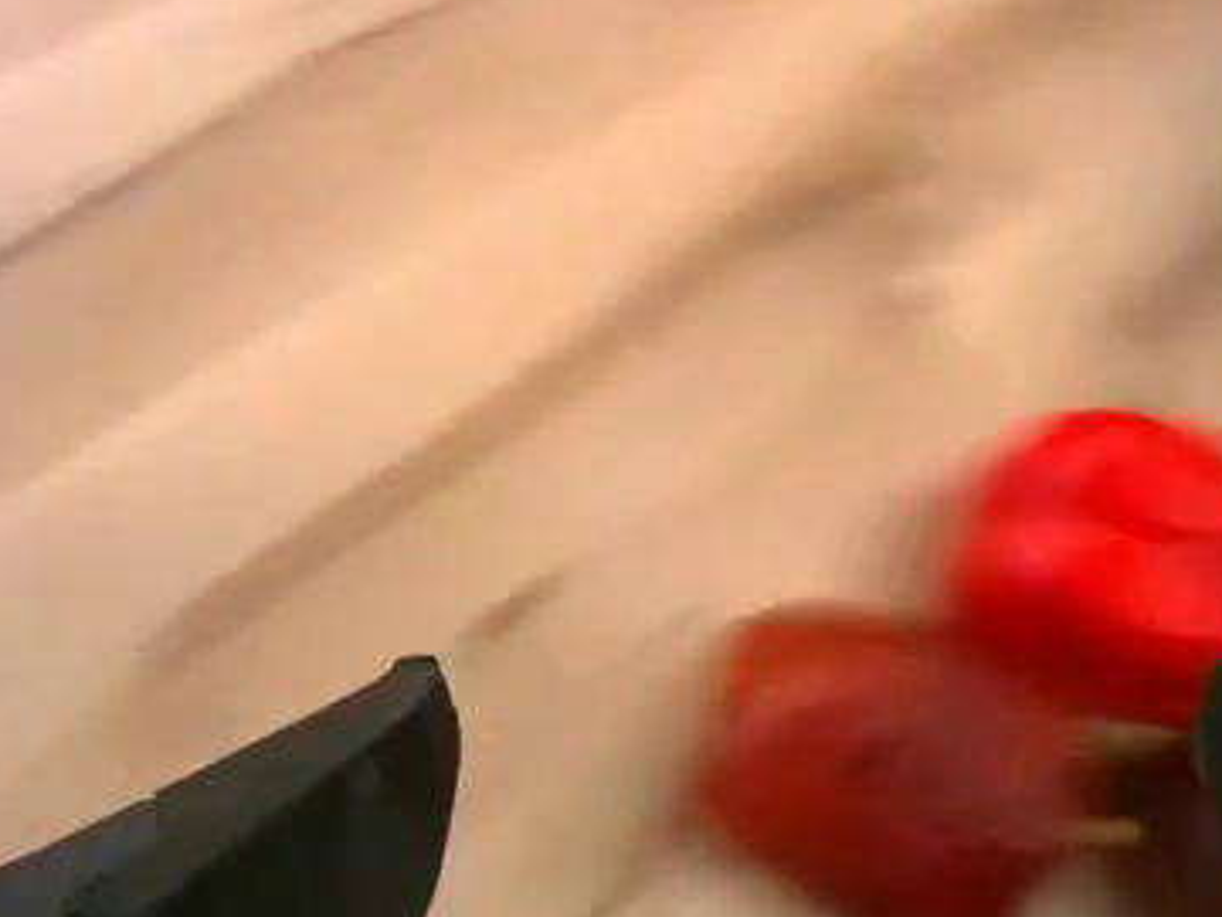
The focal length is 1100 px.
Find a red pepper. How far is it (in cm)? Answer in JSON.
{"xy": [1128, 521], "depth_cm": 25.6}
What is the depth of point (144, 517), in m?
0.256
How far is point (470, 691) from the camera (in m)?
0.268
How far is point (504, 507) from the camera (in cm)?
28.0
